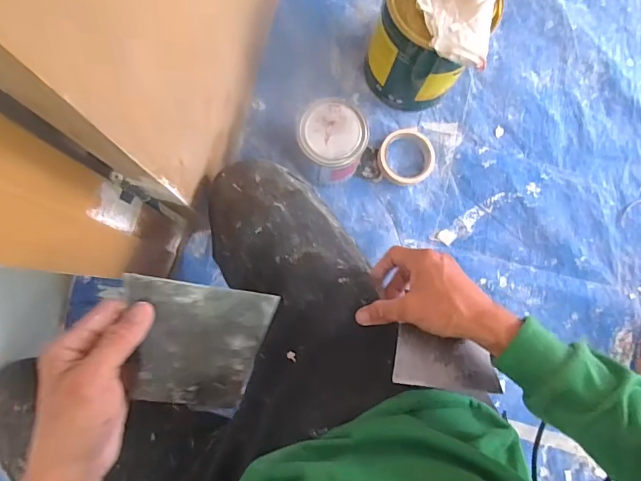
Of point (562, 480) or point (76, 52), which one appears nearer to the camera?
point (76, 52)

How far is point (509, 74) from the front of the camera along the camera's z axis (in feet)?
2.68

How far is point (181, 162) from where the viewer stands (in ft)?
1.62

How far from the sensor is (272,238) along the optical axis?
48.9 centimetres

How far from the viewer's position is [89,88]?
11.46 inches

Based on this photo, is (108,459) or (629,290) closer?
(108,459)

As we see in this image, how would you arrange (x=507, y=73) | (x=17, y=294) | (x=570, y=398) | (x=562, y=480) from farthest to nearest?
(x=507, y=73) > (x=562, y=480) > (x=17, y=294) > (x=570, y=398)

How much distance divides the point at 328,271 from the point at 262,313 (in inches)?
5.40

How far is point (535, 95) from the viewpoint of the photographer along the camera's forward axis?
81.5 centimetres

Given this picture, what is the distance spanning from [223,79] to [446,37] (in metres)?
0.29

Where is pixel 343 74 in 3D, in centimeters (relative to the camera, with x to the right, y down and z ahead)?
(4.0, -29.2, 79.8)

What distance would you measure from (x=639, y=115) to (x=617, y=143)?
6.6cm

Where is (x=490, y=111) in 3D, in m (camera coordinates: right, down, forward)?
(0.304, -0.231, 0.808)

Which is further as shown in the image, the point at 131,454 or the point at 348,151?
the point at 348,151

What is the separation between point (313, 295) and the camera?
46.9 centimetres

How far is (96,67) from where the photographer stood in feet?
0.97

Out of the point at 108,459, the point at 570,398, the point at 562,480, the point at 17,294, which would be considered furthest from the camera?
the point at 562,480

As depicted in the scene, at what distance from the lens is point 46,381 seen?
290 mm

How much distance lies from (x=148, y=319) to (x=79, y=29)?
18.9cm

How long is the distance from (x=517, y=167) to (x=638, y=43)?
344 millimetres

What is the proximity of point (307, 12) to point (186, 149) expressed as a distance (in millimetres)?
432

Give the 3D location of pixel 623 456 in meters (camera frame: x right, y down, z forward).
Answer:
(0.225, 0.160, 0.336)

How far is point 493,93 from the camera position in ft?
2.67
